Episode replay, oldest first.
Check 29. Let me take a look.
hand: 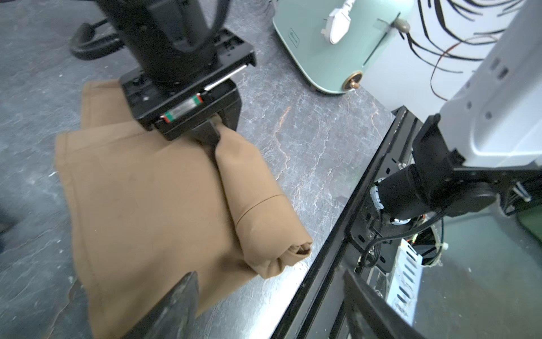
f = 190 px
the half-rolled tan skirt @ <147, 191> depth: 17.9 centimeters
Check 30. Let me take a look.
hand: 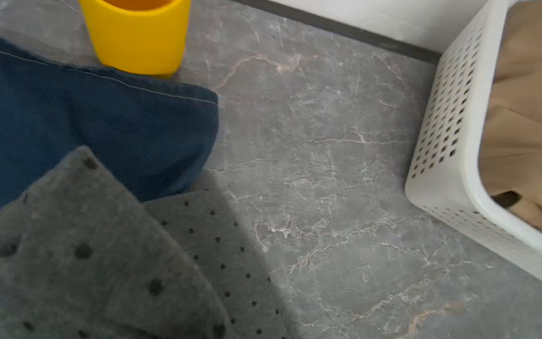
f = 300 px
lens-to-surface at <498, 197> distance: 27.4 centimeters
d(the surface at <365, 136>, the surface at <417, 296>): 16.6 centimeters
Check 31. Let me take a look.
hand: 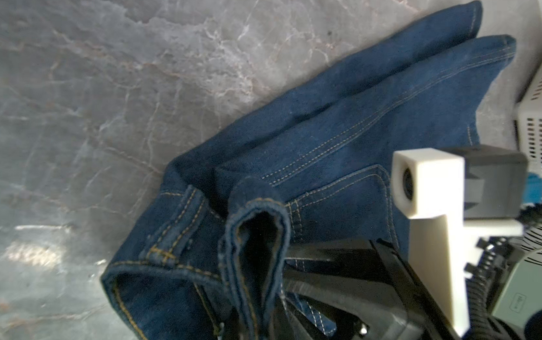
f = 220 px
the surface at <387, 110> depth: 20.9 centimeters
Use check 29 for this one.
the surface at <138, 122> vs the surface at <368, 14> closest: the surface at <138, 122>
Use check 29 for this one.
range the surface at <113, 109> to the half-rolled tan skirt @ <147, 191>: 11.2 centimeters
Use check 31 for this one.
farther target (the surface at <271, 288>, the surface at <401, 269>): the surface at <401, 269>
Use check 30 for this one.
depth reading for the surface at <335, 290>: 29.8 centimeters
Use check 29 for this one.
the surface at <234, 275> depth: 17.0 centimeters
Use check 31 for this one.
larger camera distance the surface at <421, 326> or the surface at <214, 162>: the surface at <214, 162>
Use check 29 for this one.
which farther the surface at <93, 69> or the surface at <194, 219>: the surface at <93, 69>
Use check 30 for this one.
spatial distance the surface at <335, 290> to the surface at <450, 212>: 12.8 centimeters
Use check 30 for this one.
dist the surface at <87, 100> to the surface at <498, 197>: 34.9 centimeters
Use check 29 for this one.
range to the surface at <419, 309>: 23.7 centimeters
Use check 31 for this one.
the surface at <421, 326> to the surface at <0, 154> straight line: 20.0 centimeters
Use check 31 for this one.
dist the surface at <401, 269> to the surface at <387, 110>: 13.4 centimeters
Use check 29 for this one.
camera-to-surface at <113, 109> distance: 21.8 centimeters
